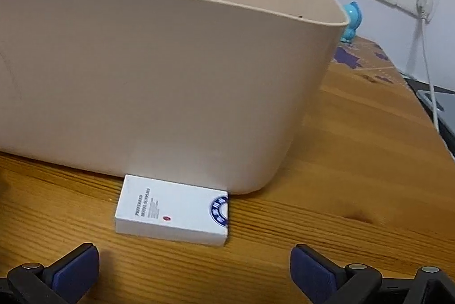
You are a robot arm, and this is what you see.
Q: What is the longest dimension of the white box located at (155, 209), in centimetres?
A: 5.8 centimetres
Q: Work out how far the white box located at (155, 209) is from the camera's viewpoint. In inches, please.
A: 6.8 inches
